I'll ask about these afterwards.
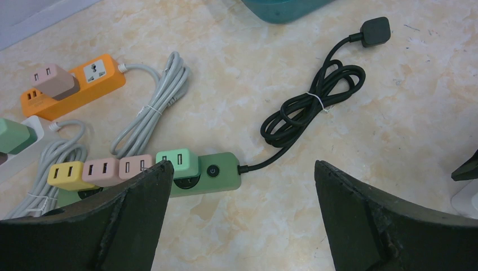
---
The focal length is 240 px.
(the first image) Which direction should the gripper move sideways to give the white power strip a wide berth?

Right.

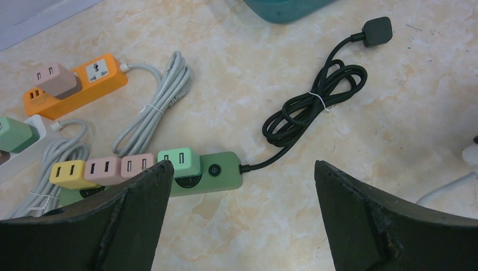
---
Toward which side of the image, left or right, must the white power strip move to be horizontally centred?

Right.

